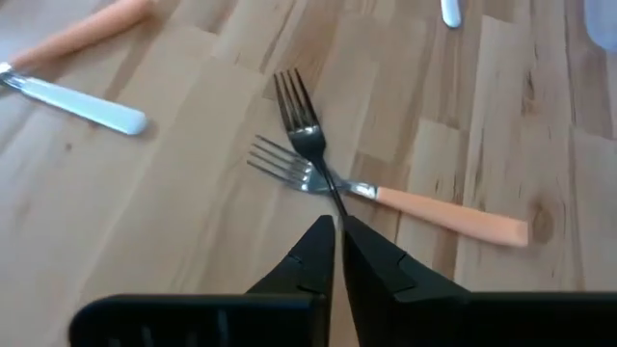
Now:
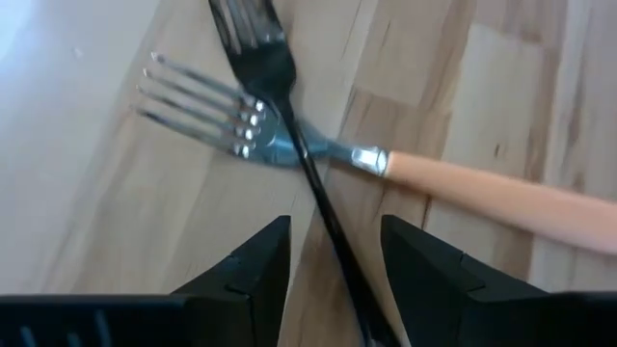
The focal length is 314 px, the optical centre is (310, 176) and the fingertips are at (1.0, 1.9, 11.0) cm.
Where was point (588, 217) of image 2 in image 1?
[484, 222]
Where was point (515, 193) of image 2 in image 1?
[446, 209]
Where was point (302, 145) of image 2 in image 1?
[330, 183]
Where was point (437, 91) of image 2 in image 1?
[402, 153]
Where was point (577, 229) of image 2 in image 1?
[480, 229]
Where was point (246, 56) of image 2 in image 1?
[298, 133]
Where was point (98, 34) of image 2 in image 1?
[216, 117]
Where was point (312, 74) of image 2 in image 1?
[334, 144]
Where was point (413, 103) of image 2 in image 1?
[389, 160]
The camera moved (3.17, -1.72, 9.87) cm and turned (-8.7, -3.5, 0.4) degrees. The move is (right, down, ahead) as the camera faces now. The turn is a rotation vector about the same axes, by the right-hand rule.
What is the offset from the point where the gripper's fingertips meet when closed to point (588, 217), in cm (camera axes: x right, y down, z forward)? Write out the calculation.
In image 1: (484, 222)
Lens distortion: small
With the camera's turn undone = (484, 222) rotated by (8.7, 3.5, -0.4) degrees = (508, 173)
Disparity in x = 508 - 588 = -80 px
Pixels from centre = 508 - 310 = 198 px
Depth = (focal length · move right - pixels from centre · move ahead) / disparity = (314 · 3.17 - 198 · 9.87) / (-80) = (995.38 - 1954.26) / (-80) = -958.88 / (-80) = 12.0 cm
Right of the camera ≈ 10.8 cm
Down from the camera ≈ 1.6 cm
Offset = (right, down, depth) - fingertips = (10.8, 1.6, 12.0) - (1.0, 1.9, 11.0) = (9.8, -0.3, 1.0) cm
Between the fingers? no
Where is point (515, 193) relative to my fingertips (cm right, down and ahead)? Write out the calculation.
In image 1: (446, 209)
Lens distortion: small
With the camera's turn undone = (446, 209) rotated by (8.7, 3.5, -0.4) degrees = (469, 160)
Disparity in x = 469 - 515 = -46 px
Pixels from centre = 469 - 310 = 159 px
Depth = (focal length · move right - pixels from centre · move ahead) / disparity = (314 · 3.17 - 159 · 9.87) / (-46) = (995.38 - 1569.33) / (-46) = -573.95 / (-46) = 12.5 cm
Right of the camera = (x - centre x) · depth / focal length = (515 - 310) · 12.5 / 314 = 8.2 cm
Down from the camera = (y - centre y) · depth / focal length = (193 - 176) · 12.5 / 314 = 0.7 cm
Offset = (right, down, depth) - fingertips = (8.2, 0.7, 12.5) - (1.0, 1.9, 11.0) = (7.2, -1.2, 1.5) cm
Between the fingers? no
